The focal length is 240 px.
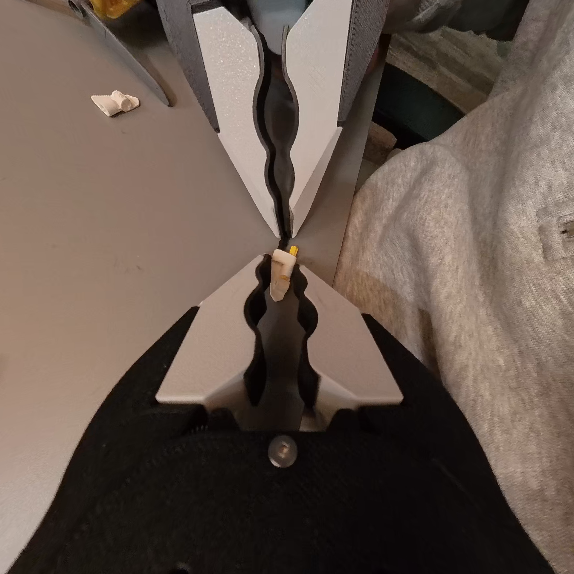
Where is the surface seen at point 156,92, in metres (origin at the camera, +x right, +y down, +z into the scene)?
(-0.085, -0.126, 0.156)

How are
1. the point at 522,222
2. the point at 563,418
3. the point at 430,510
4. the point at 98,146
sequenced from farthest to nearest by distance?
the point at 98,146 → the point at 522,222 → the point at 563,418 → the point at 430,510

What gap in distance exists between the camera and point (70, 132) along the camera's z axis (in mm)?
137

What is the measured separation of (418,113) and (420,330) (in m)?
0.325

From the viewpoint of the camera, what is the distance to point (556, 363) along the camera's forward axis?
0.305 ft

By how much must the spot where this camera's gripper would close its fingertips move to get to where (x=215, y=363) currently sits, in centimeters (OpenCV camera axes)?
(-2.2, 3.8, -7.9)

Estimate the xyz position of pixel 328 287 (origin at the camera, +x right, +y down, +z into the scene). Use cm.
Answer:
(1.9, 0.0, 10.9)

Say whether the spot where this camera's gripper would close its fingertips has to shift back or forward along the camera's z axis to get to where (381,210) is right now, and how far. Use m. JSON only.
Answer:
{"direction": "forward", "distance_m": 0.038}

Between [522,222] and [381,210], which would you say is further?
[381,210]

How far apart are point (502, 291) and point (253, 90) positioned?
149 millimetres

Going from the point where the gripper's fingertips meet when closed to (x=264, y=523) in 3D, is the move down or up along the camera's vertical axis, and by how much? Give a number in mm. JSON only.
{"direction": "down", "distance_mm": 55}

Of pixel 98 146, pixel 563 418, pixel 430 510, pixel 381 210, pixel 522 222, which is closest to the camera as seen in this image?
pixel 430 510

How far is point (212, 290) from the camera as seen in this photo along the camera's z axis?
0.458ft

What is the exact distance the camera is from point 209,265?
0.469 ft

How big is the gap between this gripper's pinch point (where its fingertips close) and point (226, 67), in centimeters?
9.8

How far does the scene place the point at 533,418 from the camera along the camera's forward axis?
0.090 m

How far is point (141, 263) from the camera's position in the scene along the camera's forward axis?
0.132 m

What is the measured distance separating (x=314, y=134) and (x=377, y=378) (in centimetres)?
11.0

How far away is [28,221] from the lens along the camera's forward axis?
12.1cm

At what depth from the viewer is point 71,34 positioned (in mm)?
150

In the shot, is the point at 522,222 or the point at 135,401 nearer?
the point at 135,401

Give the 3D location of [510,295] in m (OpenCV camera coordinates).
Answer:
(0.103, 0.004, 0.111)

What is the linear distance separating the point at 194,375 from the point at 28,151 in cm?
15.9

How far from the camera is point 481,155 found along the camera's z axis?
0.173 metres

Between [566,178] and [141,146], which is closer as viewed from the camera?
[566,178]

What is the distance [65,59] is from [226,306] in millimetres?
188

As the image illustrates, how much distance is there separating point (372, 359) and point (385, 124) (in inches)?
14.00
